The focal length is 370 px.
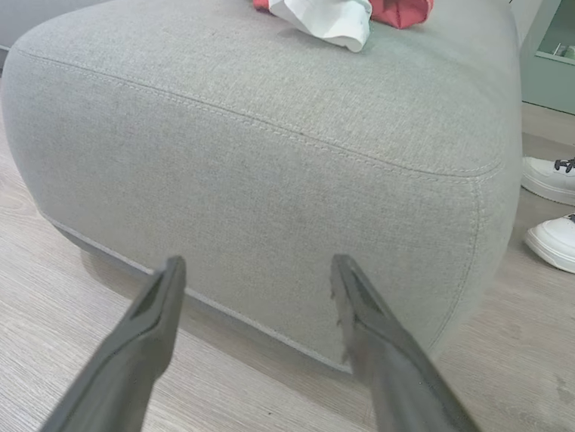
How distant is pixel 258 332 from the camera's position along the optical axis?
1.348 ft

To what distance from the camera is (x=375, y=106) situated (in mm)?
294

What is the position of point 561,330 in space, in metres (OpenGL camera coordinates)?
(0.435, -0.182, -0.596)

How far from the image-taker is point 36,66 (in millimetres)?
359

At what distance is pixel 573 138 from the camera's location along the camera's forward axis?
3.891ft

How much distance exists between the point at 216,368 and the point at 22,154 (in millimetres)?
354

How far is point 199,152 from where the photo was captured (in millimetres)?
307

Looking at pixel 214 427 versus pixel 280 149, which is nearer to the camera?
pixel 280 149

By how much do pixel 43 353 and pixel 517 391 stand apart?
2.083ft

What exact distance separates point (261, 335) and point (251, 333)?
0.017 meters

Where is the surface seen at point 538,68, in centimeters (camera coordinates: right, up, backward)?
(87.5, 51.6, -131.7)

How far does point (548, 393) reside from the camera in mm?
509

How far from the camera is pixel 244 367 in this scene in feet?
1.579

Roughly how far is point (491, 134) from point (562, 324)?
1.571ft

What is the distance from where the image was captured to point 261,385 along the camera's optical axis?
466mm

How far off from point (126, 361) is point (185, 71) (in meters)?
0.290

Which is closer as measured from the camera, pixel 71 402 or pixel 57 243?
pixel 71 402

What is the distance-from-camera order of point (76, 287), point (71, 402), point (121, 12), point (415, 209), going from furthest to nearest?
point (76, 287)
point (121, 12)
point (415, 209)
point (71, 402)

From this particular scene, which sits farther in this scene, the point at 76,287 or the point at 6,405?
the point at 76,287

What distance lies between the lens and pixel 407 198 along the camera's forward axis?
270mm

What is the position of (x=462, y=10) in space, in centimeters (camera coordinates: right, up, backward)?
(26.4, 30.9, -56.7)

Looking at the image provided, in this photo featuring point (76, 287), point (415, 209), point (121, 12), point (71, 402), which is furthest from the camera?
point (76, 287)

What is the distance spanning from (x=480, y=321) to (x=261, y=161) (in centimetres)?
48.9
